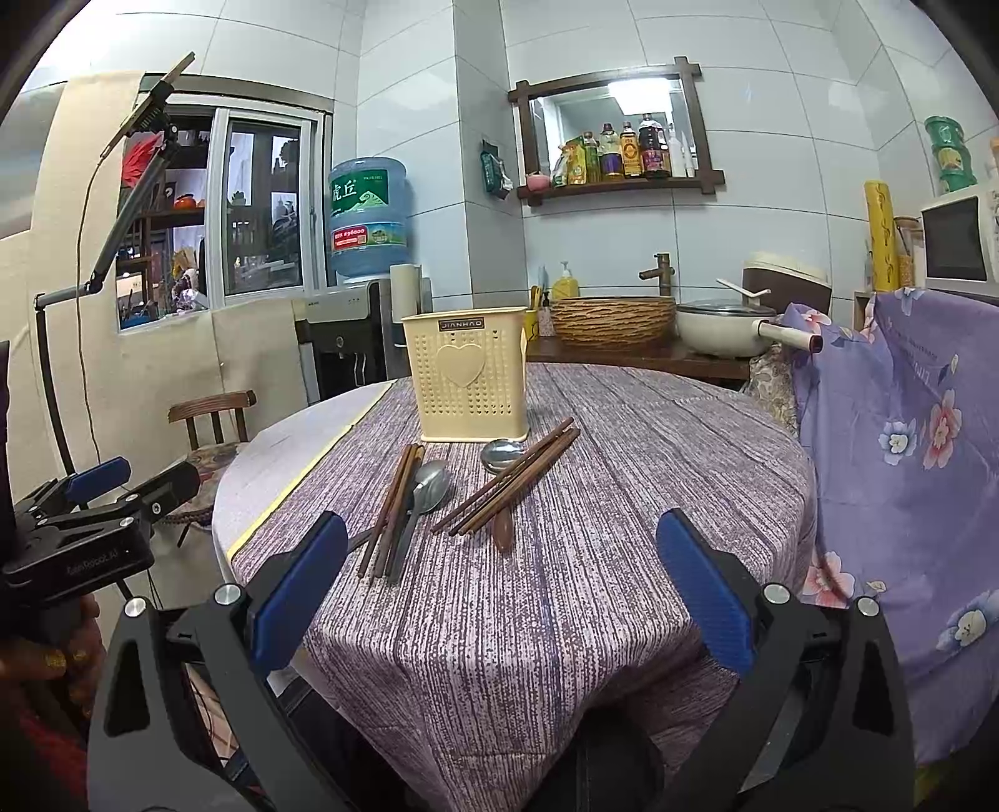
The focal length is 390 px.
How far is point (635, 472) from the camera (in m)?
0.354
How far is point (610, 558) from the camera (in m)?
0.238
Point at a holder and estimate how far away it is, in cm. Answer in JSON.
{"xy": [466, 384], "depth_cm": 44.3}
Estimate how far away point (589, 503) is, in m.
0.311
